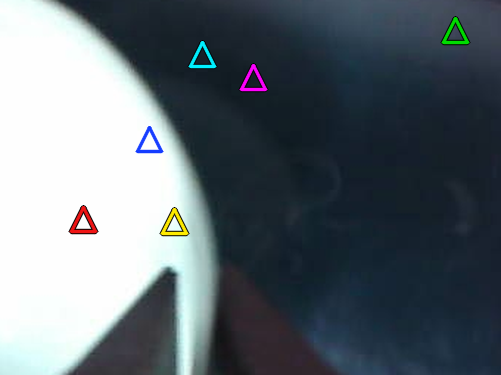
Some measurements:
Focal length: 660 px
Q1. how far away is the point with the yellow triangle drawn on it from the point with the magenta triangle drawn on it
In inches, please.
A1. roughly 2.6 inches

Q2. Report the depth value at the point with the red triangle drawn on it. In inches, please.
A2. roughly 5.8 inches

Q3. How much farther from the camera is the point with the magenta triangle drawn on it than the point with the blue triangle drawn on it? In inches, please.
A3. roughly 2.2 inches

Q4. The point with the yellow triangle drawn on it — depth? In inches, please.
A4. roughly 4.1 inches

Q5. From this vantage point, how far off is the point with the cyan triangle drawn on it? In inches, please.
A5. roughly 6.4 inches

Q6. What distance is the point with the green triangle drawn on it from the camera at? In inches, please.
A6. roughly 6.0 inches

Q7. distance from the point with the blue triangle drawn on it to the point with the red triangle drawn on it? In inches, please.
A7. roughly 2.0 inches

